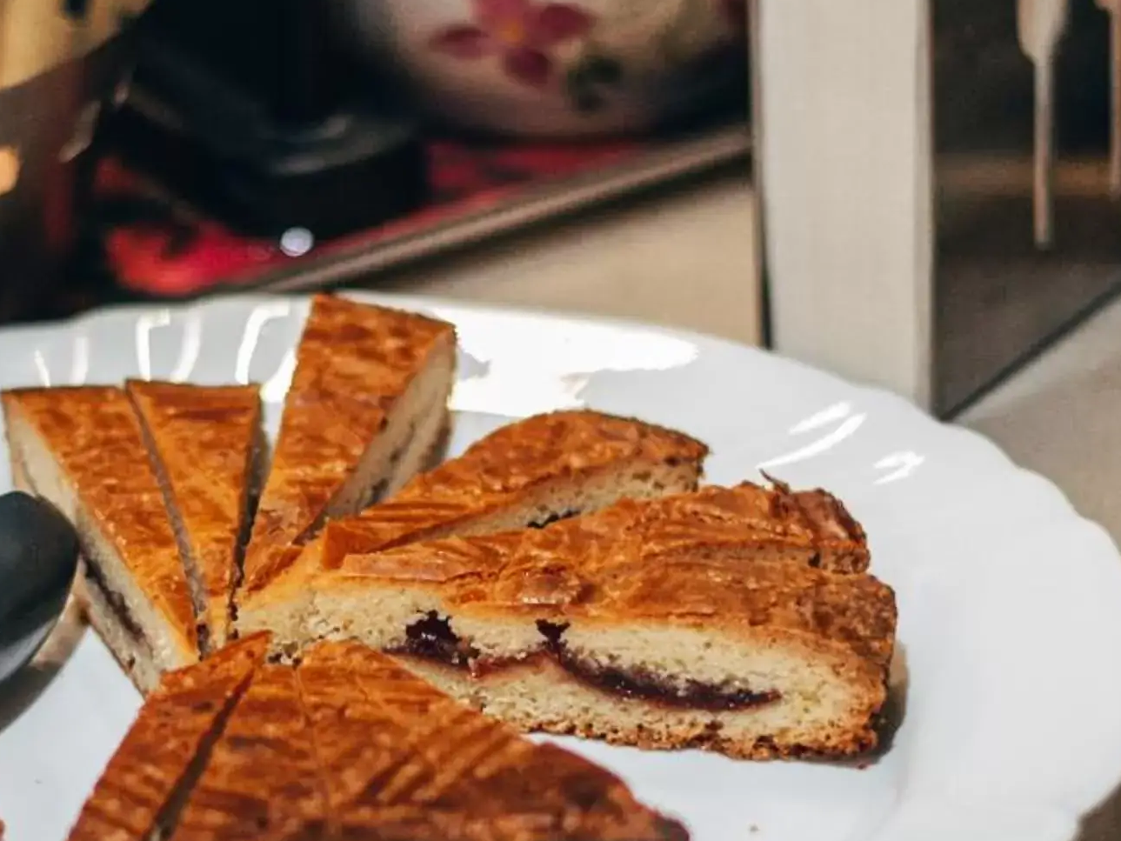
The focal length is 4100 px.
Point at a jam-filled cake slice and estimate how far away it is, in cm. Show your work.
Position in the image: (647, 625)
Edges: (319, 604), (892, 636)
Size in pixels = √((892 − 319)² + (636 − 604)²) = 574 px
Real size ≈ 13.1 cm
Depth = focal length × real size ÷ size in pixels = 4100 × 13.1 ÷ 574 = 93.6 cm
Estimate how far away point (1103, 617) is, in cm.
89.6
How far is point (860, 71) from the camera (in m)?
0.98
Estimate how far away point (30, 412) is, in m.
1.00
